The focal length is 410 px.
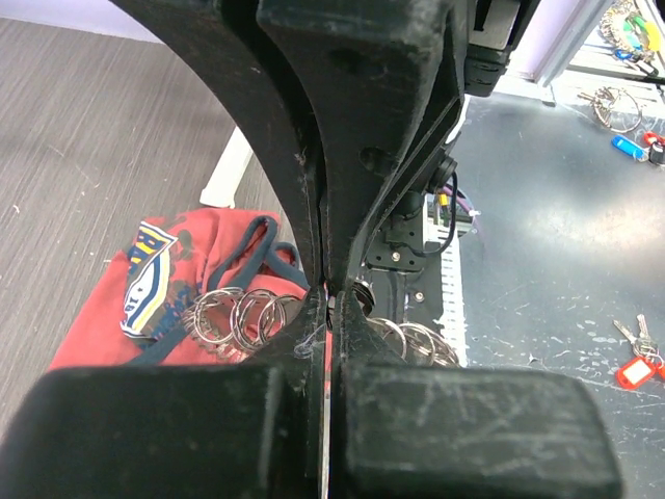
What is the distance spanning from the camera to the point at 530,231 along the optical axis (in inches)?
20.89

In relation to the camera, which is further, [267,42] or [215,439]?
[267,42]

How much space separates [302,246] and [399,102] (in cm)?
7.4

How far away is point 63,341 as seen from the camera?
0.40 metres

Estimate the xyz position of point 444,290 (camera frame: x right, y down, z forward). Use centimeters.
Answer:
(13.0, 4.6, 47.6)

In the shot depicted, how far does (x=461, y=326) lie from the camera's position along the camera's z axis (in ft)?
1.50

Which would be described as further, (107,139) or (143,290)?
(107,139)

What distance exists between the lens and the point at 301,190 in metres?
0.11

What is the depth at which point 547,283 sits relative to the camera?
19.51 inches

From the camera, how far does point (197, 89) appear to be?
1.934 feet

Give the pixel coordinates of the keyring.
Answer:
(237, 317)

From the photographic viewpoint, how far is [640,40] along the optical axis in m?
0.77

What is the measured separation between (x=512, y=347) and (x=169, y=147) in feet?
1.60

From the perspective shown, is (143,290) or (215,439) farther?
(143,290)

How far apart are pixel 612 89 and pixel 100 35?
2.720 feet

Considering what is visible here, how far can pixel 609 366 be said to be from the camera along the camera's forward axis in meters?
0.45

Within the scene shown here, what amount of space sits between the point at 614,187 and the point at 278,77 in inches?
26.22

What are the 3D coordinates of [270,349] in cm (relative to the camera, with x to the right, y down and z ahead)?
(-1.4, 2.2, 8.9)
